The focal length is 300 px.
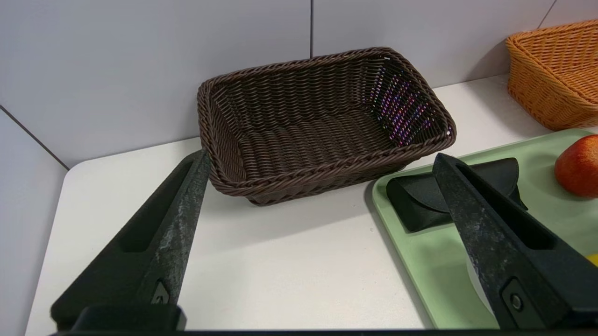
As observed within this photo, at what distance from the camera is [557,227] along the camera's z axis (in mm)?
378

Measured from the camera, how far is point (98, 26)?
335 mm

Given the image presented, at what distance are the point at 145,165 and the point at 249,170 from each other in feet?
0.558

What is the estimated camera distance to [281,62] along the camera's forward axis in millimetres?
430

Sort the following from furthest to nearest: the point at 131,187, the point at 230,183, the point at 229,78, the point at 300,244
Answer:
the point at 131,187
the point at 229,78
the point at 300,244
the point at 230,183

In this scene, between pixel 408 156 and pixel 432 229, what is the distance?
0.112m

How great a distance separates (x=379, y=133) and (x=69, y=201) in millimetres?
471

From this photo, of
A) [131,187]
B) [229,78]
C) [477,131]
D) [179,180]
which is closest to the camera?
[179,180]

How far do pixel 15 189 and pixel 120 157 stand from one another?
136 millimetres

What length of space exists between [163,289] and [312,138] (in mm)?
404

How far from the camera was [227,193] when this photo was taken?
1.039 feet

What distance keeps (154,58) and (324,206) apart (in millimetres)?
291

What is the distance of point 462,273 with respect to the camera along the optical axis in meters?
0.347

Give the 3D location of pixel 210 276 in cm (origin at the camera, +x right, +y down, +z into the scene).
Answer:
(-10.6, 12.7, 35.8)

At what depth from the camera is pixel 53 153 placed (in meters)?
0.447

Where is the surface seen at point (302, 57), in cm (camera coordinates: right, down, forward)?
(0.6, -16.2, 43.5)

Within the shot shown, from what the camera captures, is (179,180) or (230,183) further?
(230,183)

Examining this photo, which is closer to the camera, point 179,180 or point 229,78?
point 179,180

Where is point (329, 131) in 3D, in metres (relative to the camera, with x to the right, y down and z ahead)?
(0.048, -0.060, 0.479)

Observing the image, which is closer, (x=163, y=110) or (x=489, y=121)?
(x=163, y=110)

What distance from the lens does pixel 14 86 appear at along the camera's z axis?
35.9 centimetres

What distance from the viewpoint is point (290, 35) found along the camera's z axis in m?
0.404

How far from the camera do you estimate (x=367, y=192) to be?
42.1 centimetres
